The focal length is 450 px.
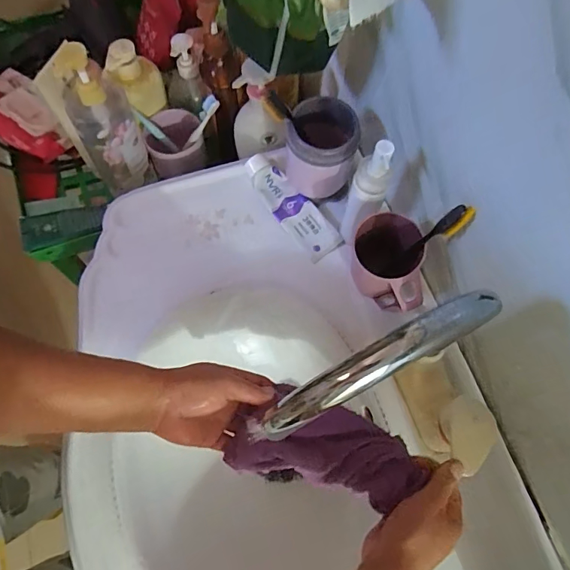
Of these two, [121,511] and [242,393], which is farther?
[121,511]

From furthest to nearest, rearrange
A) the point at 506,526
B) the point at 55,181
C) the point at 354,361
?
the point at 55,181 > the point at 506,526 > the point at 354,361

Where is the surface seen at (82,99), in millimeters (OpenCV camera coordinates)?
(-252, -230, 554)

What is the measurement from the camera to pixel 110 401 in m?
0.37

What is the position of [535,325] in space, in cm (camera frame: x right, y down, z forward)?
(22.6, 3.6, 40.3)

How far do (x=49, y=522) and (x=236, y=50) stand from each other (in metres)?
0.88

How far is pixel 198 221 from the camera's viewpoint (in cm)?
60.6

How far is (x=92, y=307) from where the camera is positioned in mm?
569

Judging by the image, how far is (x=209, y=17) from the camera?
535 millimetres

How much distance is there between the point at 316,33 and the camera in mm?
454

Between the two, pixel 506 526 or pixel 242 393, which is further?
pixel 506 526

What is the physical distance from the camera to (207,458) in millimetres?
595

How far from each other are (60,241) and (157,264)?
187 mm

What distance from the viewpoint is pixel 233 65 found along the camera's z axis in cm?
57.4

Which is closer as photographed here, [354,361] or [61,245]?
[354,361]

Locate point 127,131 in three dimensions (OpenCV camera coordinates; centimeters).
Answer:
(-21.0, -20.5, 59.5)

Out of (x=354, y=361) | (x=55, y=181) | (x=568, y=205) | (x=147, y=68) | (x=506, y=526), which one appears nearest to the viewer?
(x=354, y=361)

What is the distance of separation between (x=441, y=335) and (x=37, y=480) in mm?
699

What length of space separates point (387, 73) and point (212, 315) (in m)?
0.36

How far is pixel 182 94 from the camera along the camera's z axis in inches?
28.57

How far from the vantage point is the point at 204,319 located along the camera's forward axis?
0.60m

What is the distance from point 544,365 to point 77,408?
0.41 metres

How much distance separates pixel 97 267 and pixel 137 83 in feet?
0.91
